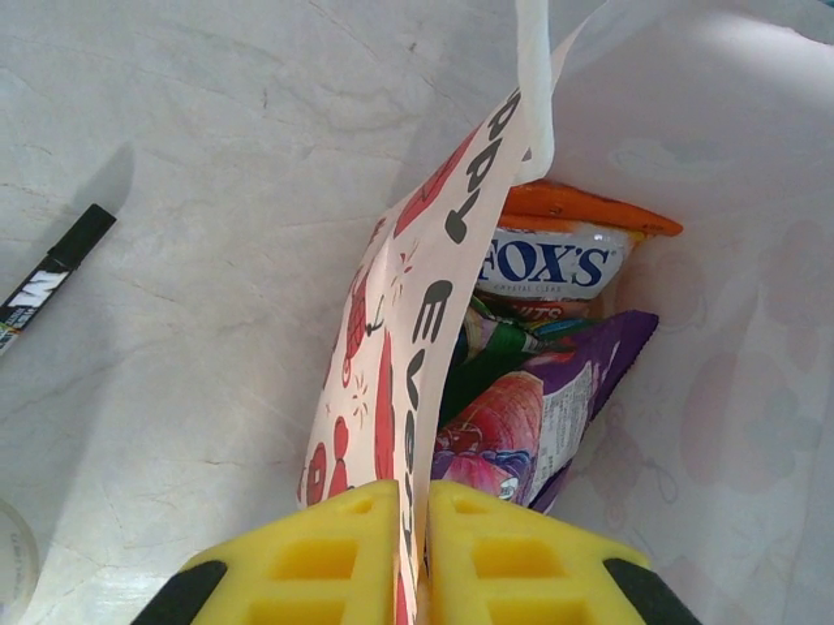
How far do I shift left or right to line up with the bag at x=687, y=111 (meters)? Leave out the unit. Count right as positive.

0.082

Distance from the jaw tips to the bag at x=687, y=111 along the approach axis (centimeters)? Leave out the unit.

9.4

